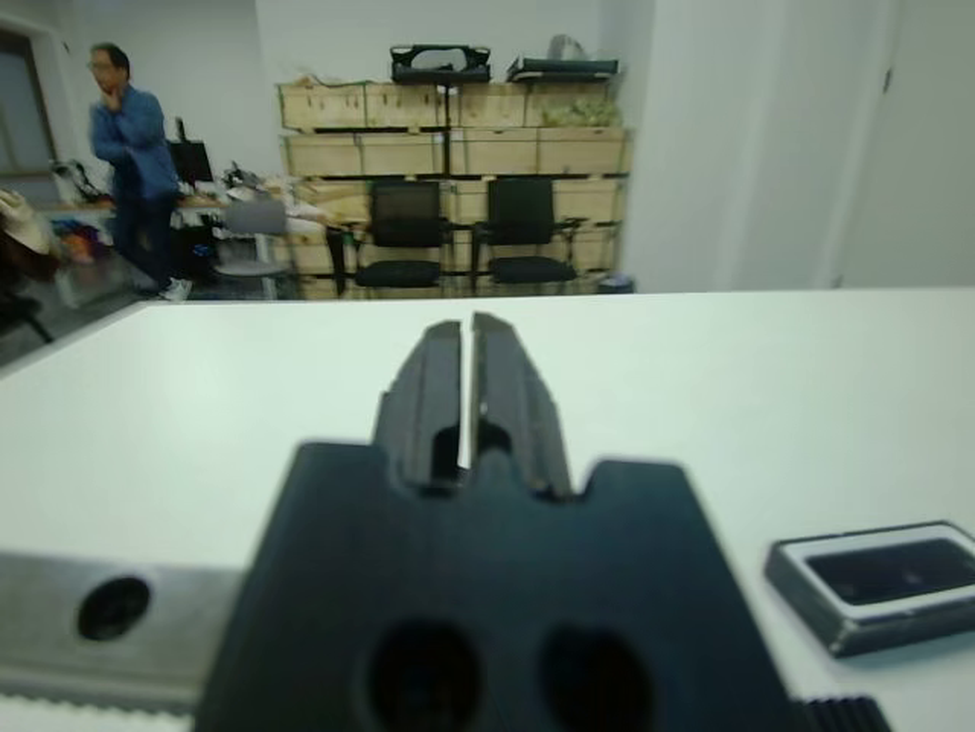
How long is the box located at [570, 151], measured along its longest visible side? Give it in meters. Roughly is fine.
0.5 m
